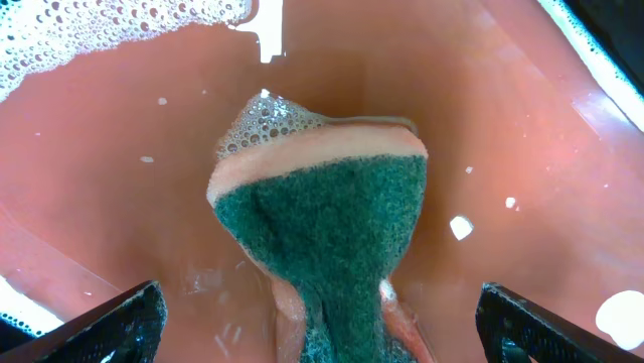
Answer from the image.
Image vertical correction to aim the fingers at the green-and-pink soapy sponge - up
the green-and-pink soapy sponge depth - 75 millimetres
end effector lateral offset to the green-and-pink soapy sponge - right: 2 millimetres
